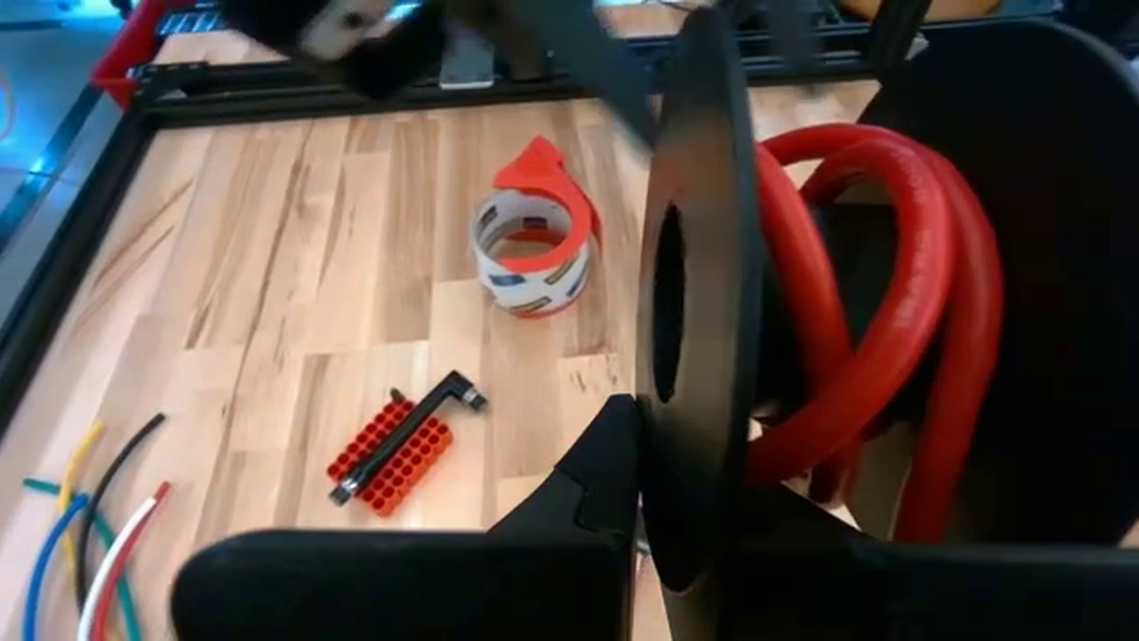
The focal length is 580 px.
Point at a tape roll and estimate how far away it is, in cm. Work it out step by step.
Location: (540, 210)
Edge pixels: (497, 179), (572, 302)
Apparent span = √((572 − 497)² + (302 − 179)²) = 144 px
Physical span ≈ 10.5 cm
Depth = focal length × physical span ÷ apparent span = 580 × 10.5 ÷ 144 = 42.3 cm
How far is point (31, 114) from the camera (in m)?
1.918
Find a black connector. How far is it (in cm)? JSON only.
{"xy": [456, 389], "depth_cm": 37.0}
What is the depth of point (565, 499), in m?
0.066
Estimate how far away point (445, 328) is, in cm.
41.5
